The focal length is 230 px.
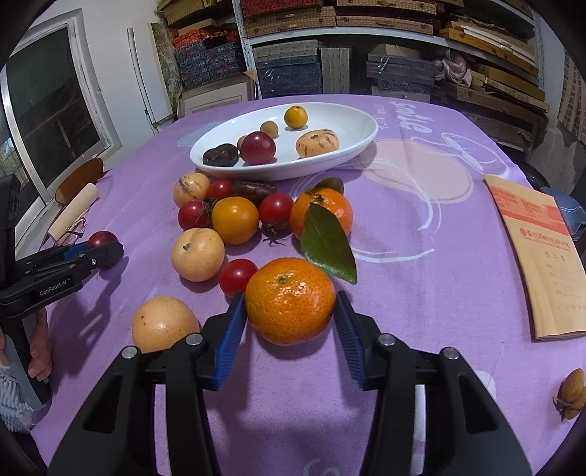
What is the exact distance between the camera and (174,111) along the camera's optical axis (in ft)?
4.35

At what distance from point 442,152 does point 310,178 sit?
0.706 feet

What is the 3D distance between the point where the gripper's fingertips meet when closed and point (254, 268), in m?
0.03

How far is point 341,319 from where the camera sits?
0.336ft

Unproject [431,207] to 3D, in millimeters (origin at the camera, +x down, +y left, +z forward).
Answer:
(-33, -137, 185)

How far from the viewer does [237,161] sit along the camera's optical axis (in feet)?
0.90

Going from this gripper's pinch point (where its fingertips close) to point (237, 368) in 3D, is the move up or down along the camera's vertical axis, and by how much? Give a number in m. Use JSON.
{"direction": "down", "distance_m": 0.041}

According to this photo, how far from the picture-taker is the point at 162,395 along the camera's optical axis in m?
0.10

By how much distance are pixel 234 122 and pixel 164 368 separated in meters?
0.38

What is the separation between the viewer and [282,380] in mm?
110

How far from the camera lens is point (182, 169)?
32.0 centimetres

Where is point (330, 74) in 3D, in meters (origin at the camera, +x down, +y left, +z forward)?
(-0.968, -0.242, 1.034)

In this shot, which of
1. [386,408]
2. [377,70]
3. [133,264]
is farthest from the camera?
[377,70]

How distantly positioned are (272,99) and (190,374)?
0.73 m

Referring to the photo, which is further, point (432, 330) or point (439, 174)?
point (439, 174)

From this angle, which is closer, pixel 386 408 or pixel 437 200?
pixel 386 408

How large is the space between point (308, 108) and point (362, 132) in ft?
0.47

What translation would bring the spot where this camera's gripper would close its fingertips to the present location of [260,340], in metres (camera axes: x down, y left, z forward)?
(0.025, 0.019, 0.000)

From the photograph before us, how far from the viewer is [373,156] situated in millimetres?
256

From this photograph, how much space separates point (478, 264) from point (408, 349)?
133mm

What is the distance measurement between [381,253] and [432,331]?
0.228 ft

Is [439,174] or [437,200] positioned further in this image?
[439,174]

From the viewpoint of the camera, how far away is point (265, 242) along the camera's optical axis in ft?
0.60

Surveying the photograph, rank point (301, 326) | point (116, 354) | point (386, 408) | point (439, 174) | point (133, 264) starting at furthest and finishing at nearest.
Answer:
point (439, 174)
point (133, 264)
point (116, 354)
point (301, 326)
point (386, 408)

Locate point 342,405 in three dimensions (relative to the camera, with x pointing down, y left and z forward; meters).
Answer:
(0.088, -0.028, 0.095)

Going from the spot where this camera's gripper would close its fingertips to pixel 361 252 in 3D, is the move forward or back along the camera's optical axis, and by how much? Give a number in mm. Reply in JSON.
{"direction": "forward", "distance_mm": 34}

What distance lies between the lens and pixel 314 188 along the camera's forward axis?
160mm
